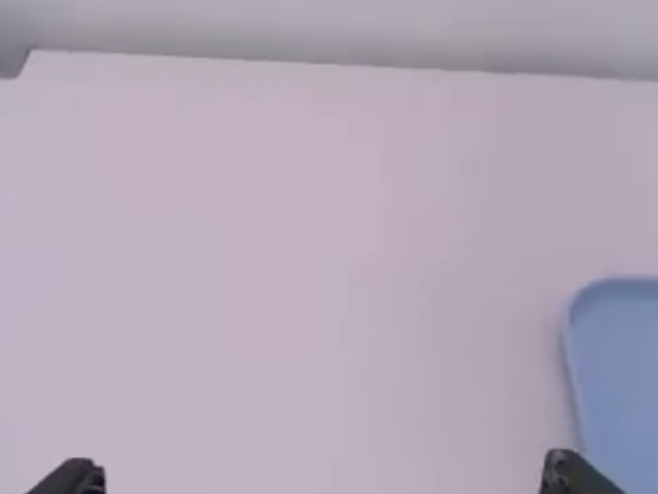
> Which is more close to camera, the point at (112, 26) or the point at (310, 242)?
Closer: the point at (310, 242)
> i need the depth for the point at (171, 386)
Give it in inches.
Estimated at 14.9 inches.
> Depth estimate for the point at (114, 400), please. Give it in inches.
14.7 inches from the camera.
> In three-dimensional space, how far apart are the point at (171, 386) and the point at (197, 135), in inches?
approx 6.7 inches
